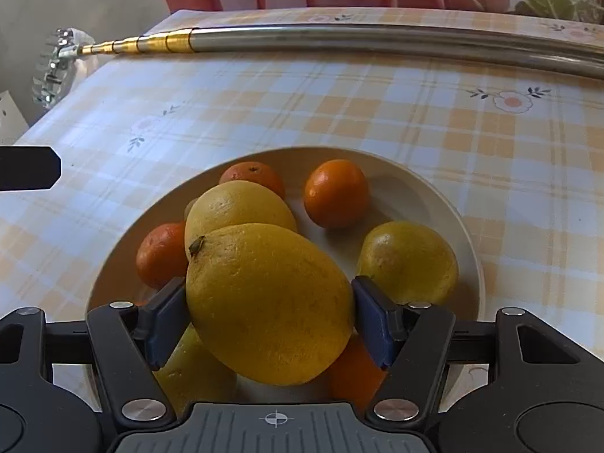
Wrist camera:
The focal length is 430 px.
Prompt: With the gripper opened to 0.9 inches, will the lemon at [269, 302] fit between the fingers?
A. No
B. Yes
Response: A. No

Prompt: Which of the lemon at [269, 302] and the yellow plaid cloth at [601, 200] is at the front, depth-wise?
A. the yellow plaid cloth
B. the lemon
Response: B. the lemon

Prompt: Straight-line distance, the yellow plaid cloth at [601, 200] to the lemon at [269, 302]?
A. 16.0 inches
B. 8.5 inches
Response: B. 8.5 inches

